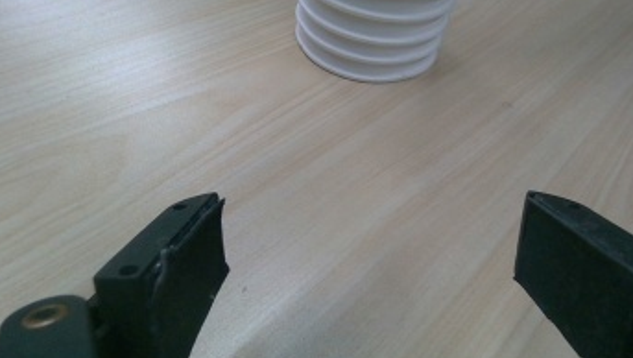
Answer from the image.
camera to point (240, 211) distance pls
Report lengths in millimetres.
162

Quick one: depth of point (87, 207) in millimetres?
156

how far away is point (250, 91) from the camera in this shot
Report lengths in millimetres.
209

